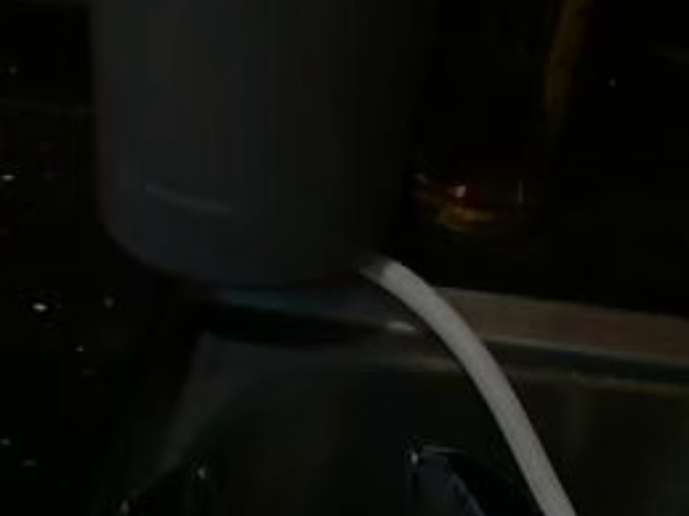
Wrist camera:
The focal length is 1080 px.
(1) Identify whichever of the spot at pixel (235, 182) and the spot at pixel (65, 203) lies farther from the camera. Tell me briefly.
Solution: Probably the spot at pixel (65, 203).
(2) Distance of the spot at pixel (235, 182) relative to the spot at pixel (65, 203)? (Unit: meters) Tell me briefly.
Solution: Approximately 0.09m.
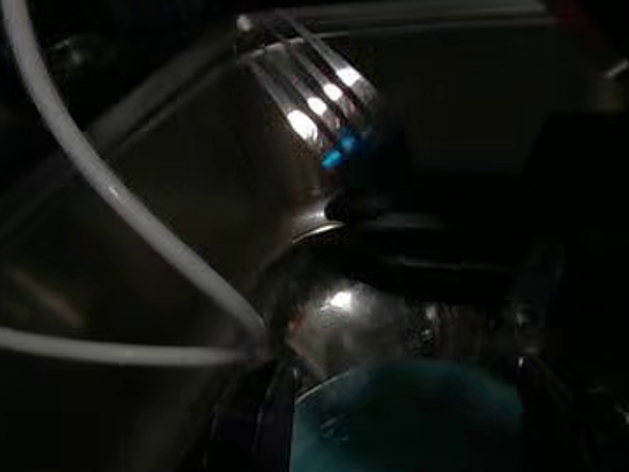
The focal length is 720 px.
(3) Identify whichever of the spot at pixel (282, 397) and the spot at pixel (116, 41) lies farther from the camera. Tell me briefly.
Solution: Probably the spot at pixel (116, 41).
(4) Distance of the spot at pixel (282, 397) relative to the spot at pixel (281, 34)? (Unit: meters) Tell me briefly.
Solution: Approximately 0.53m.
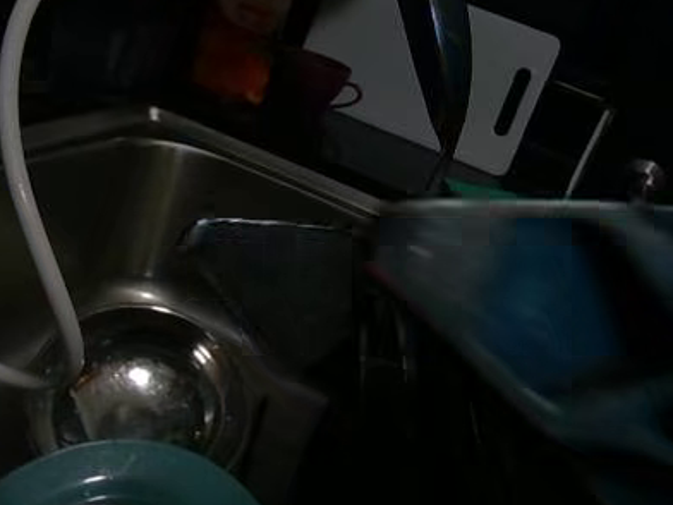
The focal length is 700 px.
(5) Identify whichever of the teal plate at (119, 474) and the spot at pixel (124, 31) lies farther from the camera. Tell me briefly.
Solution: Probably the spot at pixel (124, 31).
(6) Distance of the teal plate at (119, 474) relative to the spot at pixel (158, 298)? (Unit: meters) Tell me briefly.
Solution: Approximately 0.26m.
